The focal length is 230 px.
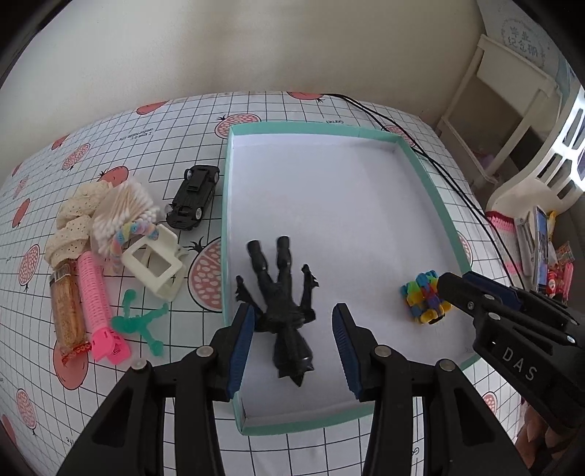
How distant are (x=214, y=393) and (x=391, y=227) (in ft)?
0.709

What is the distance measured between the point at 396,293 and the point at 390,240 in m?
0.056

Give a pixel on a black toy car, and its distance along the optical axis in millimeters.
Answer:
(192,197), 187 millimeters

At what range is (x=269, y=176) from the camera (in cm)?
22.4

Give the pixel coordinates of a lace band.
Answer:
(73, 223)

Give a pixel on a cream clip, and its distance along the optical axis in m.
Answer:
(155, 263), 0.160 m

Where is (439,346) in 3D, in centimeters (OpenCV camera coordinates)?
(14.3, 9.5, 16.8)

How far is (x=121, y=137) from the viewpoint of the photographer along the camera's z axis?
0.852 ft

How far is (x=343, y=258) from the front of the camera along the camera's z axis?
0.642ft

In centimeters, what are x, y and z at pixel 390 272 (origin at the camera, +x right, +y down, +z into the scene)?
(9.2, 2.2, 19.6)

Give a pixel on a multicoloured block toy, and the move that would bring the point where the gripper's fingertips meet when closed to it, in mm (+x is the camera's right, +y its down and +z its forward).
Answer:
(423, 296), offset (112, 6, 35)

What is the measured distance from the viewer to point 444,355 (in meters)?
0.164

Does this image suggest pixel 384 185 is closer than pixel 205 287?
No

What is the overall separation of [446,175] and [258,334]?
1.157 ft

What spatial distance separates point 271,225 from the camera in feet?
0.654

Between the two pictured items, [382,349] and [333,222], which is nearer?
[382,349]

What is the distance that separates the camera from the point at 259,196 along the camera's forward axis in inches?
8.31

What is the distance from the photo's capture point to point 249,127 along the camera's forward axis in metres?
0.233

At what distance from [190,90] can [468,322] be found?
0.578 m

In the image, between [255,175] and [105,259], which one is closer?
[105,259]

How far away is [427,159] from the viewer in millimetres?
296

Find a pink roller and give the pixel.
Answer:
(97, 296)

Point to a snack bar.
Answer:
[68, 307]
